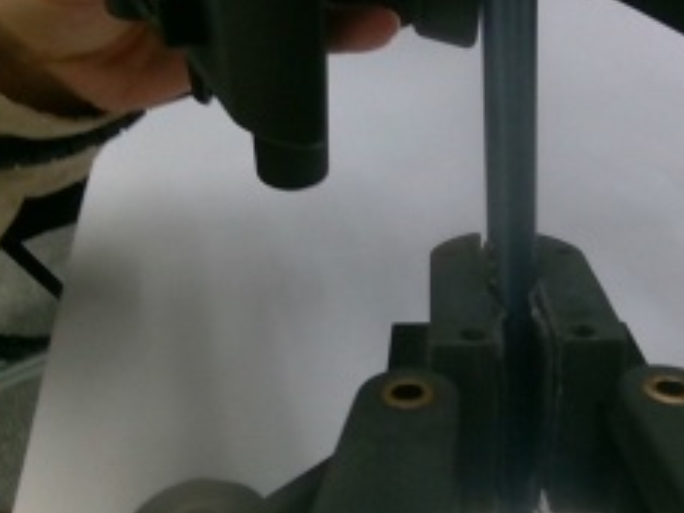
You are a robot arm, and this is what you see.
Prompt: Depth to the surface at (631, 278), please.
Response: It's 24.2 cm away.

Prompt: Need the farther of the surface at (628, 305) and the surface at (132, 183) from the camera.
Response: The surface at (132, 183), it's more distant.

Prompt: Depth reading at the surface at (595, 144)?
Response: The camera is 31.3 cm from the surface at (595, 144).

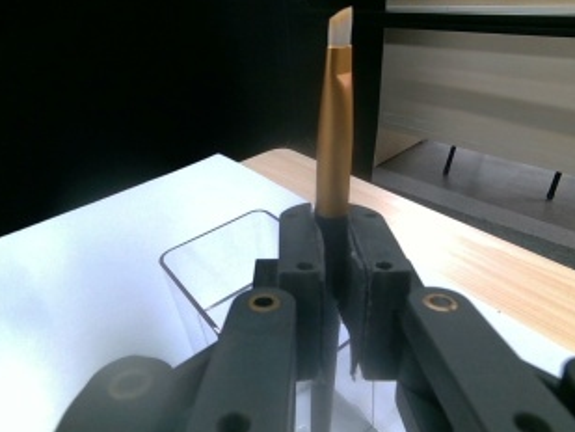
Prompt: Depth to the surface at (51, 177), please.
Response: It's 105.9 cm away.

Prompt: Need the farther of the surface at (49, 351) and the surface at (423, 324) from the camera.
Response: The surface at (49, 351), it's more distant.

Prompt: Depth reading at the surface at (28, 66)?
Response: The camera is 94.8 cm from the surface at (28, 66).

